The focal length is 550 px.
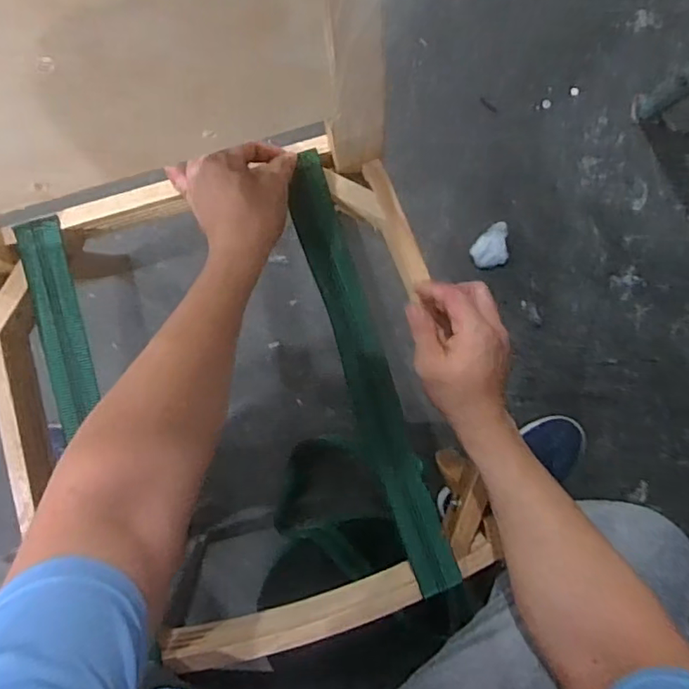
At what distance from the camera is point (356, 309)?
573 millimetres

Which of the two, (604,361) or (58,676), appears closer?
(58,676)

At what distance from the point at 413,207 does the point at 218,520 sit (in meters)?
0.661

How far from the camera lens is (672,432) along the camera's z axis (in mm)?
1033

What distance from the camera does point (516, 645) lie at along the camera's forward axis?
0.501 meters

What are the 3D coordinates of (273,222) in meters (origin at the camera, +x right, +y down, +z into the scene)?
(-0.062, -0.108, 0.488)

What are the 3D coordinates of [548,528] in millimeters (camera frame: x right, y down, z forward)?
(168, 151, 454)

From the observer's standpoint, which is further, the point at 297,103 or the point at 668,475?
the point at 668,475

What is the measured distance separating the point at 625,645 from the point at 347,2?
483 millimetres

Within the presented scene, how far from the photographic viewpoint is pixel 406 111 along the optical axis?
3.223ft

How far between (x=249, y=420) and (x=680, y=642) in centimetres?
73.2

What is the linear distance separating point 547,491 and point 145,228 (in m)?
0.776

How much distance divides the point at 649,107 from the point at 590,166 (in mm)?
138

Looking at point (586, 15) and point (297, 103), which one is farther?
point (586, 15)

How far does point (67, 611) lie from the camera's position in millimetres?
277

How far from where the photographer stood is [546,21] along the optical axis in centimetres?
97.0

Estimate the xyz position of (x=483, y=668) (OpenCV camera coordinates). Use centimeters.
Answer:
(12.7, 29.6, 50.5)

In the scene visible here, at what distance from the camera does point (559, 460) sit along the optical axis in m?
0.962

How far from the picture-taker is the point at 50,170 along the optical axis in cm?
42.2

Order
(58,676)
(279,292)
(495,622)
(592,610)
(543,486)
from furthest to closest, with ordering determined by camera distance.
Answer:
(279,292), (495,622), (543,486), (592,610), (58,676)

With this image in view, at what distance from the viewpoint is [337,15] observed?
13.96 inches

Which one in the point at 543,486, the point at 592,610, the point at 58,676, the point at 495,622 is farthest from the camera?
the point at 495,622

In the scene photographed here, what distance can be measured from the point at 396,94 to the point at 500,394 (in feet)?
2.247
